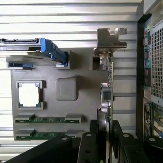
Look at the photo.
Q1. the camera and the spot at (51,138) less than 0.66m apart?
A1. Yep

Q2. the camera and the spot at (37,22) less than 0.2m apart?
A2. Nope

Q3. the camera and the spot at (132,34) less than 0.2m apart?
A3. Nope

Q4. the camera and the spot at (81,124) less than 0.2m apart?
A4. Nope

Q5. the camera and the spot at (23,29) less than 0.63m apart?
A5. Yep

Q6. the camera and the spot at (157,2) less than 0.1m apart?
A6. Nope

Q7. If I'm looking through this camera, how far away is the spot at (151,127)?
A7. Approximately 0.311m

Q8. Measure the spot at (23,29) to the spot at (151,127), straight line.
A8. Approximately 0.357m

